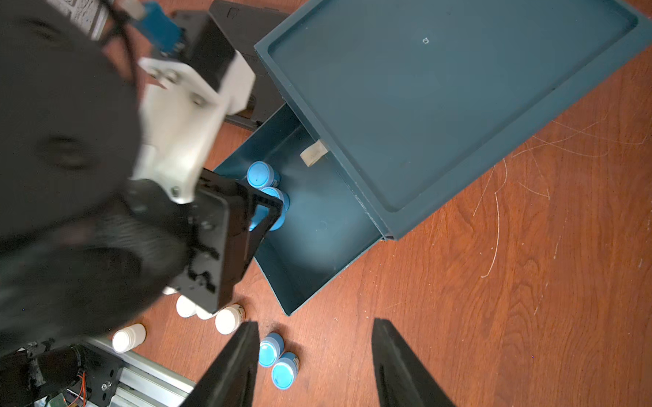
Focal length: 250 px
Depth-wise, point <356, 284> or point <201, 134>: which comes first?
Point <201, 134>

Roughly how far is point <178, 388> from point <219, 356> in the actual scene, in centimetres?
Approx. 45.9 centimeters

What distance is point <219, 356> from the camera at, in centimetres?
Approx. 6.8 centimeters

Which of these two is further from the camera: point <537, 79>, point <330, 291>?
Point <330, 291>

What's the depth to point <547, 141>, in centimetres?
Approx. 36.1 centimeters

